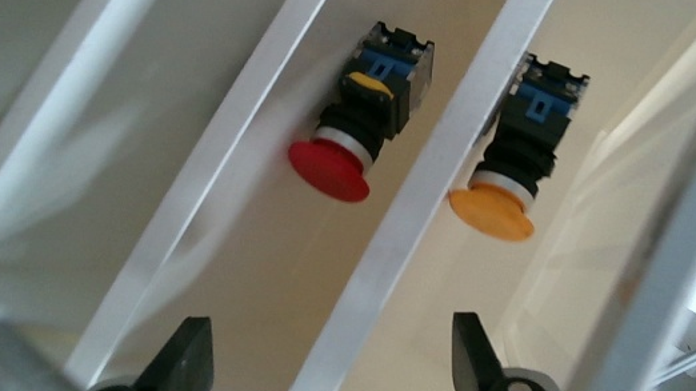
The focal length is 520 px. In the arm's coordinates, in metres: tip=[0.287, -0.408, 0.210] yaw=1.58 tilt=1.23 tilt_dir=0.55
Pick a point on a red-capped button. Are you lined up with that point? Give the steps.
Red-capped button: pixel (323, 163)
Where the gripper would land if it went straight down: (82, 153)
Error right in the picture ~ 0.051 m
Error up in the picture ~ -0.008 m
Picture right, in the arm's axes = (cos(yaw), sin(yaw)) = (cos(1.58), sin(1.58)) = (-0.009, 1.000)
Picture up, in the arm's axes = (-sin(yaw), cos(yaw)) = (-1.000, -0.009)
Move = error right * picture right + error up * picture up = 0.051 * (-0.009, 1.000) + (-0.008) * (-1.000, -0.009) = (0.008, 0.051) m
New position = tip + move = (0.287, -0.408) + (0.008, 0.051) = (0.295, -0.357) m
Length of the move = sqrt(0.008**2 + 0.051**2) = 0.052 m
Lined up (within 0.02 m)? 0.052 >= 0.02, so no
